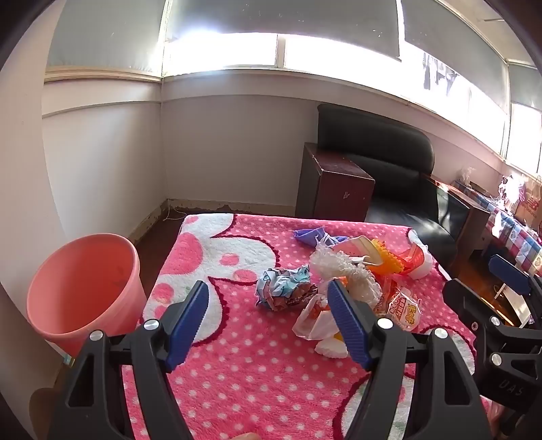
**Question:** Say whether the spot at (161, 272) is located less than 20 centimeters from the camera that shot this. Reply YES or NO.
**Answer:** NO

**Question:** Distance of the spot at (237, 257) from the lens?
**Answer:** ~32.6 centimeters

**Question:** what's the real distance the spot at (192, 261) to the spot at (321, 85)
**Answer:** ~119.9 centimeters

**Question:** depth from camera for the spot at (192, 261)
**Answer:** ~30.6 centimeters

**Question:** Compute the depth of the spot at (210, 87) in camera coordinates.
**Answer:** ~101.1 centimeters

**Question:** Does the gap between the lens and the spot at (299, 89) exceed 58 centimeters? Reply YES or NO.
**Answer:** YES

